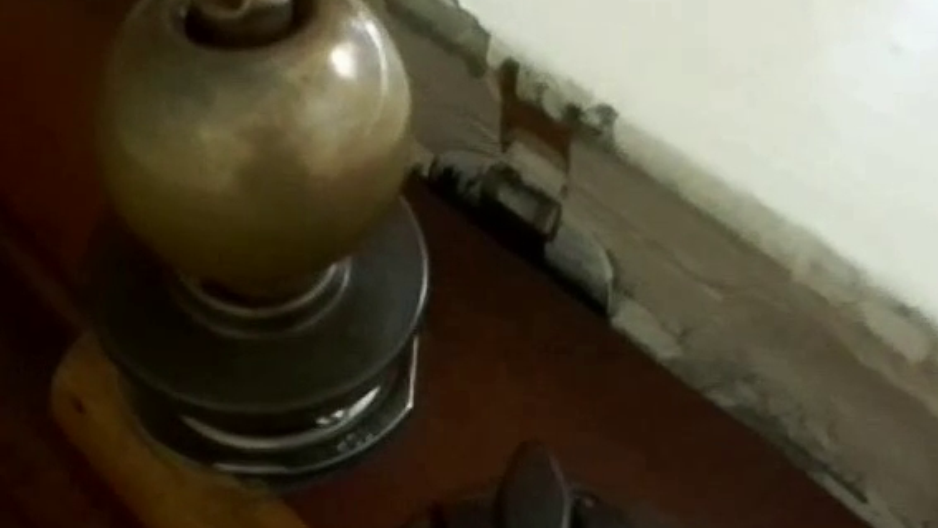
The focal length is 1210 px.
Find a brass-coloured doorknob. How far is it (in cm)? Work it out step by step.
Pixel: (255, 106)
Edges: (106, 72), (402, 183)
Size in the image = √((402 - 106)² + (183 - 72)²) = 316 px
Real size ≈ 5.3 cm
Depth = focal length · real size / size in the image = 1210 · 5.3 / 316 = 20.3 cm
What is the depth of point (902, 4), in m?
0.247
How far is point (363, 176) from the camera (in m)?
0.203
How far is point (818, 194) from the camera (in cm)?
21.6
